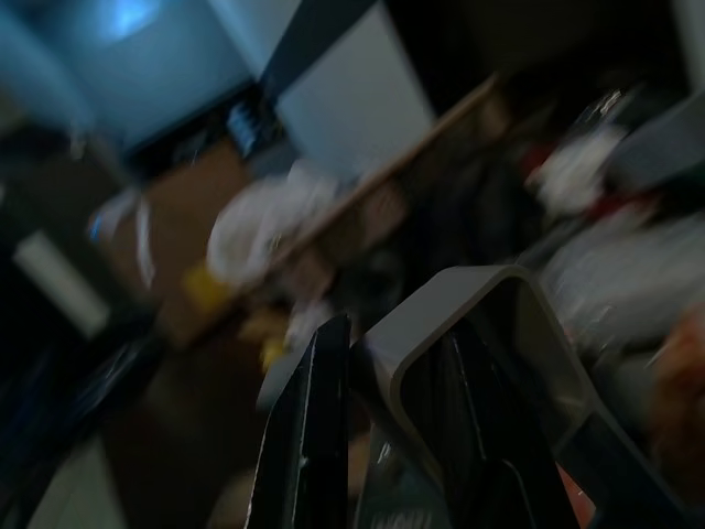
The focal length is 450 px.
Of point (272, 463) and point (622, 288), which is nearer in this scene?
point (272, 463)

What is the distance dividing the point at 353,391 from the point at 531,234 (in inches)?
11.21

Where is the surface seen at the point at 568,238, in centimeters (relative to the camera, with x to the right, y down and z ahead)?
(14.5, -1.1, 29.6)

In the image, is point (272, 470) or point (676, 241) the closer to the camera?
point (272, 470)

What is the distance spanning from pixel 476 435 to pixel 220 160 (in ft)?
3.320

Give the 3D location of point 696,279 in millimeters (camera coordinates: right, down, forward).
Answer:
(173, 12, 222)

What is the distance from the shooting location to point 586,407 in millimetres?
104

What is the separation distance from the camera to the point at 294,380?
82mm

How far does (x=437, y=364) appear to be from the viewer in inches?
3.63

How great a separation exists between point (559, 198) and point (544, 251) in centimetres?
4.8

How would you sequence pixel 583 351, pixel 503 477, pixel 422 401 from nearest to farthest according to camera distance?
pixel 503 477, pixel 422 401, pixel 583 351

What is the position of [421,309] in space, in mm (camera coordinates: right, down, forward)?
(16, 12, 100)

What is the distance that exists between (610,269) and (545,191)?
0.332 ft

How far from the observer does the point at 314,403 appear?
0.245 ft

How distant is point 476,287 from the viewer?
9.6 cm

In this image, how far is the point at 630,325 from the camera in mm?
226

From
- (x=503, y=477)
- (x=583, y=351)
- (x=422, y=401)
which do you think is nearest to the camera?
(x=503, y=477)

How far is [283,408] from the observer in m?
0.076

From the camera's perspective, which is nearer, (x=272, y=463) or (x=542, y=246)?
(x=272, y=463)

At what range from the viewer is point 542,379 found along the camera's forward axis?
10.8 cm

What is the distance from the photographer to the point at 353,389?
0.311 feet

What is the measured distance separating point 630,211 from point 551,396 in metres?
0.215

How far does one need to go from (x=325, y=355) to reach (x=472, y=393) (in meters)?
0.029
